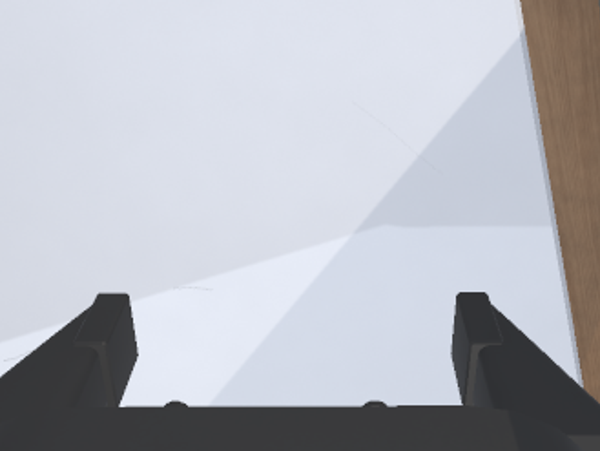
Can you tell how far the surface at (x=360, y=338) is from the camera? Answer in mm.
About 243 mm from the camera.
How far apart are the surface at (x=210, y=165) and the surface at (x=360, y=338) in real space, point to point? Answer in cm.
The distance is about 8.0 cm.
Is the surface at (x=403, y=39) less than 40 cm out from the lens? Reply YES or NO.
YES
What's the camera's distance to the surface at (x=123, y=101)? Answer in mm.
The depth is 205 mm.
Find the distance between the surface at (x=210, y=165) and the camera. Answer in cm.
The surface at (x=210, y=165) sits about 21.4 cm away.
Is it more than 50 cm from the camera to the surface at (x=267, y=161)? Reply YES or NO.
NO
